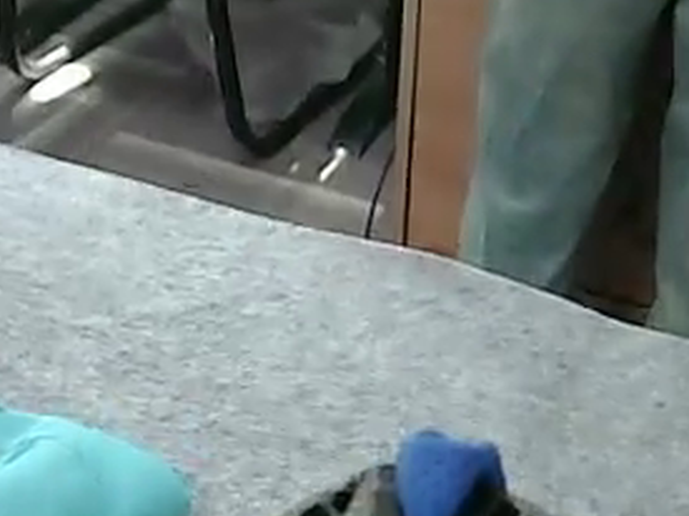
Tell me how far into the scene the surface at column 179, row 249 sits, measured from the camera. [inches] Depth: 19.7 inches.
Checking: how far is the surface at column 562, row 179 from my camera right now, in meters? Estimated at 1.022 meters.
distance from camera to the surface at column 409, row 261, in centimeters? Roughly 49.7 centimeters.
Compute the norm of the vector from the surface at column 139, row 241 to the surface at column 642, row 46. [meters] Roughly 0.592 meters in a straight line.
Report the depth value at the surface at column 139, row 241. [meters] Roughly 0.503 meters from the viewpoint.
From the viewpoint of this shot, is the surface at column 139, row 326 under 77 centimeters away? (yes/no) Yes
